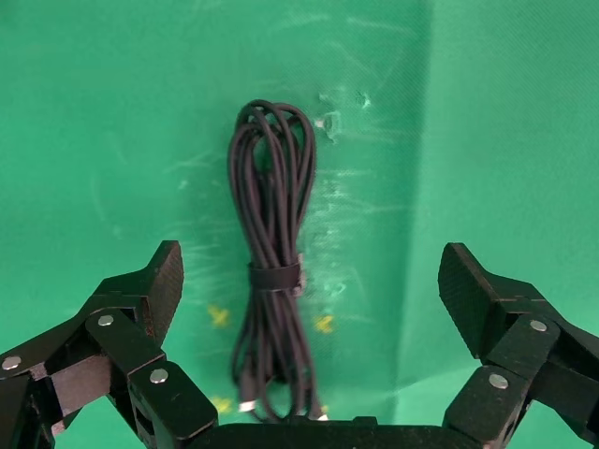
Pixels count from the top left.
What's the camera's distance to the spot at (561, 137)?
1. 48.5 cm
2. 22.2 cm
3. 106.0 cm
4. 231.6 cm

2

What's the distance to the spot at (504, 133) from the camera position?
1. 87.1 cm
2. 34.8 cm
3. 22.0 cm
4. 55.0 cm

3

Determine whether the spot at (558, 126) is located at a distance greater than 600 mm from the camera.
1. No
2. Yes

1

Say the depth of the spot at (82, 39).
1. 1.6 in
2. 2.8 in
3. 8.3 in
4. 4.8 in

3

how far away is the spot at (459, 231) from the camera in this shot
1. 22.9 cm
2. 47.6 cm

1

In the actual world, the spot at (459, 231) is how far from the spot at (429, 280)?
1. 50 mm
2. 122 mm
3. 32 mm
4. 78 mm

3

